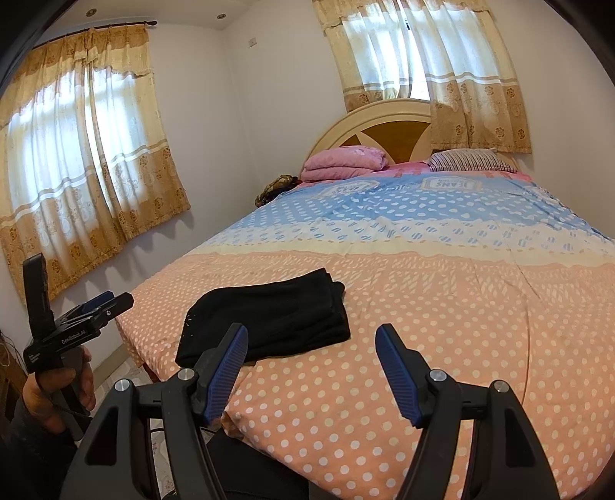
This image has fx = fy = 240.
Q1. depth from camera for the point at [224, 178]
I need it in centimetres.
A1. approx. 201.0 cm

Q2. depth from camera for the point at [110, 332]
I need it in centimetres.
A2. approx. 119.0 cm

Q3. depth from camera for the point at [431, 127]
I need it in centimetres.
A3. approx. 138.7 cm

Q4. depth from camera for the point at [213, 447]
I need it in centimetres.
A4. approx. 27.6 cm

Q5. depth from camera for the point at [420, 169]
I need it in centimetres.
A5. approx. 132.4 cm

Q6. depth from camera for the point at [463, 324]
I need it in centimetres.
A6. approx. 26.6 cm

